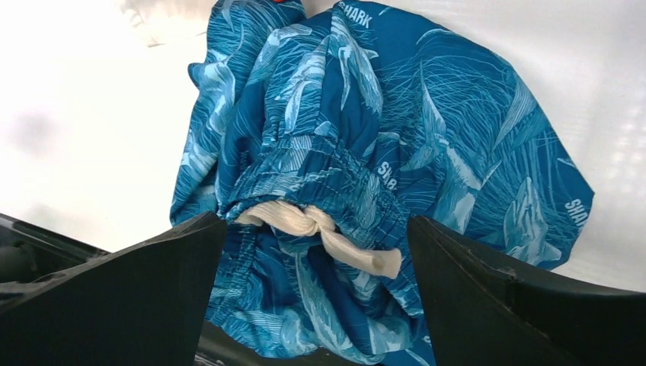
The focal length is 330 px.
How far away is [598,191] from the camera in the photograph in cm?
22.5

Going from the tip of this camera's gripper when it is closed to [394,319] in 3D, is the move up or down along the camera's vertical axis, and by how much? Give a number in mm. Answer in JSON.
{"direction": "down", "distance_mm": 63}

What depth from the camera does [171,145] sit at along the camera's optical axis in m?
0.320

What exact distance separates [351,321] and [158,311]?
113 mm

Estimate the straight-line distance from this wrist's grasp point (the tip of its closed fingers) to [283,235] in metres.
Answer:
0.037

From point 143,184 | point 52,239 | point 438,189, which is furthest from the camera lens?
point 52,239

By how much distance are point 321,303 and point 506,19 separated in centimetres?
23.2

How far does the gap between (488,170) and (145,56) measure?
323 mm

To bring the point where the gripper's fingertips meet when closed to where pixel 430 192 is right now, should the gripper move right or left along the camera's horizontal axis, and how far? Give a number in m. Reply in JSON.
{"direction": "right", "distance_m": 0.072}

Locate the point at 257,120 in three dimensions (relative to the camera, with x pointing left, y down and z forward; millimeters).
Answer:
(41, -40, 215)

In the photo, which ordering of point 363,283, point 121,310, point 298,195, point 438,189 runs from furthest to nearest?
point 438,189
point 363,283
point 298,195
point 121,310

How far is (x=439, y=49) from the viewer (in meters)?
0.217

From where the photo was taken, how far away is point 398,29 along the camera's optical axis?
222 millimetres

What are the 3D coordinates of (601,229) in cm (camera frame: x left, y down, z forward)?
(-19.6, 3.3, 22.7)

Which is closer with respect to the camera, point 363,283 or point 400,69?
point 363,283

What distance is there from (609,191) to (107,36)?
0.457 metres

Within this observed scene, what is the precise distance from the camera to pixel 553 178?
0.215 meters

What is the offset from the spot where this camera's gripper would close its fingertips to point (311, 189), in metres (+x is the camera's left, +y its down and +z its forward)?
(0.002, -0.014, 0.012)

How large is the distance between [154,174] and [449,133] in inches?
10.94

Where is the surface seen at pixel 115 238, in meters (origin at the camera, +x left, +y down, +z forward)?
(0.220, 0.061, 0.349)

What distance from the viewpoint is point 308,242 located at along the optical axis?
0.176 metres

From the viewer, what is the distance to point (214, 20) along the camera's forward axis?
23.3cm

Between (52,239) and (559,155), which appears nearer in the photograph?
(559,155)

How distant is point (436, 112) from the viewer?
0.214 meters

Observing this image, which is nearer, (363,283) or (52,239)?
(363,283)

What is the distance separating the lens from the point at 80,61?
1.127 ft

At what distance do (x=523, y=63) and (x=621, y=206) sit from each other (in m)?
0.118
